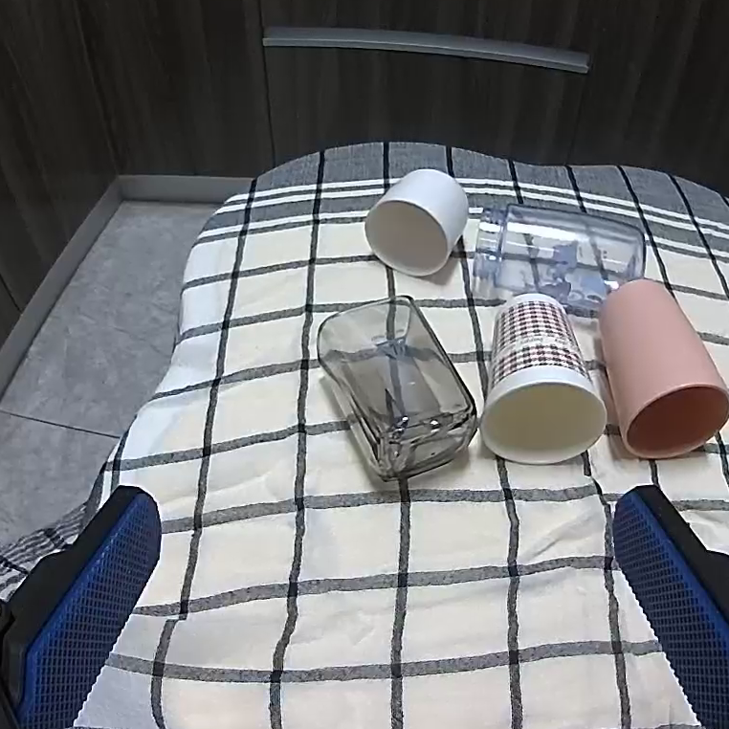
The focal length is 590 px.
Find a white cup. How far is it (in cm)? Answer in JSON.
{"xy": [415, 235], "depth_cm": 42.9}
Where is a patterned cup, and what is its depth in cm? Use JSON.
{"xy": [542, 379], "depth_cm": 31.1}
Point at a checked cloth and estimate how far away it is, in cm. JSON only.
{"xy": [394, 637], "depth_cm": 27.5}
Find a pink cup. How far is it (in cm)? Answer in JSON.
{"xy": [662, 384], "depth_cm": 31.3}
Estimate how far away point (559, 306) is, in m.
0.374
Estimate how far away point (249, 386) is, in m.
0.380
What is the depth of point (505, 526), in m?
0.320
